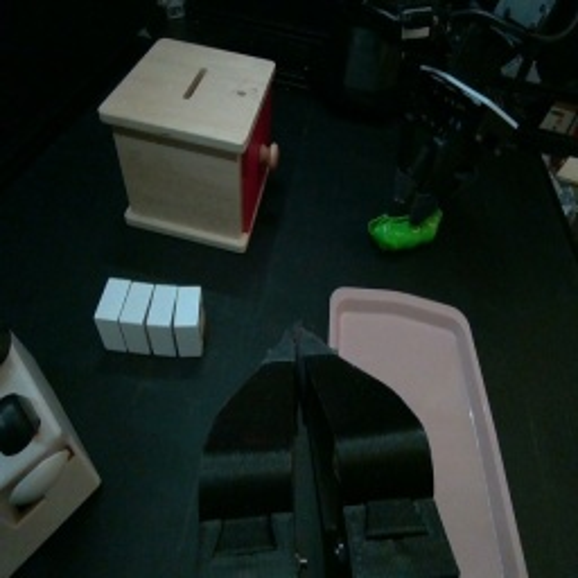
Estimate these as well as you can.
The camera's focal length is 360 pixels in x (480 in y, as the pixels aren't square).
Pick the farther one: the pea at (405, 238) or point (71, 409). Given the pea at (405, 238) and point (71, 409), the farther one from the lens is the pea at (405, 238).
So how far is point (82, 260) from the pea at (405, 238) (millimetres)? The straight-line distance between point (82, 260) and the pea at (405, 238) is 367 millimeters.
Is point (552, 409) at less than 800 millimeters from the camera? Yep
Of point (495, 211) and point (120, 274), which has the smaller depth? Of point (120, 274) and point (495, 211), the one nearer the lens is point (120, 274).
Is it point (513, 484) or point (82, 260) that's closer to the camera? Between point (513, 484) and point (82, 260), the one that comes first in depth is point (513, 484).
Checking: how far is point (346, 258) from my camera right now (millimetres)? The camera depth at point (346, 258) is 420 millimeters.
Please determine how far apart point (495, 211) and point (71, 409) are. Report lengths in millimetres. The segment joining point (495, 211) and point (71, 409) has a length of 539 millimeters.
